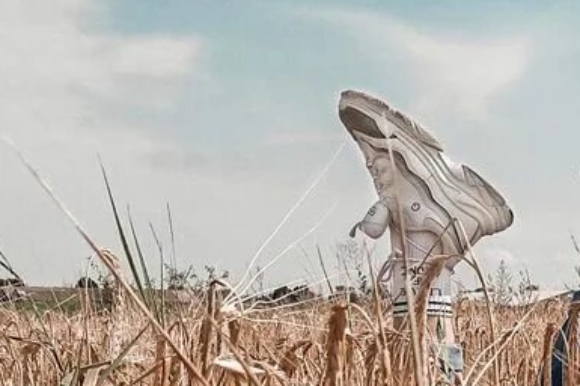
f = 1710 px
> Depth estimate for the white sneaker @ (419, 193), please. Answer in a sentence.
The camera is 2.27 m from the white sneaker @ (419, 193).
